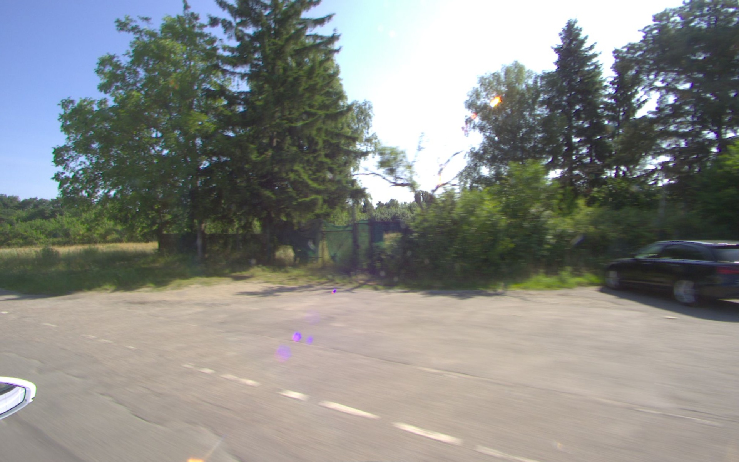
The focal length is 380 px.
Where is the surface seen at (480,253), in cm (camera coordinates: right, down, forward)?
(376, 51, 1282)

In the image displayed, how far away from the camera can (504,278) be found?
12858mm

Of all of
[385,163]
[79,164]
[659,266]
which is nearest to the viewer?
[659,266]

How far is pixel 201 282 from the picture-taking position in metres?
13.0

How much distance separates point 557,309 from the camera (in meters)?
8.57

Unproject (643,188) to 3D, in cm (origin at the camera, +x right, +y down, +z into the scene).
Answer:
(1767, -309, 2444)

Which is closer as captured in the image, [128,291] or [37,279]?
[128,291]

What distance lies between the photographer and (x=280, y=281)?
13.1 m

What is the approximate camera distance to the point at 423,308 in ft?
29.2

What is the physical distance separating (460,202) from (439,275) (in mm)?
2899

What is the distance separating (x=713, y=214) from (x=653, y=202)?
952 cm

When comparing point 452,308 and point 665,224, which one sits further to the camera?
point 665,224

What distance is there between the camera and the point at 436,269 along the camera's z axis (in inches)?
523

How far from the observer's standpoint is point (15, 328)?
22.6ft

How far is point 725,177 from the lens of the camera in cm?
1515

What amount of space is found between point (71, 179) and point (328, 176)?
39.8ft

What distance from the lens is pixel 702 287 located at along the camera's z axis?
833 centimetres

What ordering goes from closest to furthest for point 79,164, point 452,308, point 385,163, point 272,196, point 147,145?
1. point 452,308
2. point 385,163
3. point 272,196
4. point 79,164
5. point 147,145

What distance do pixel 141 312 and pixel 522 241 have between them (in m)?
11.6

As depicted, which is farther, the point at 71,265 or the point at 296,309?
the point at 71,265

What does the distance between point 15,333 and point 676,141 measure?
31.1m

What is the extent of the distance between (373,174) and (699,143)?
68.9ft

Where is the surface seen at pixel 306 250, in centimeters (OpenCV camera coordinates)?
(-282, 51, 1692)
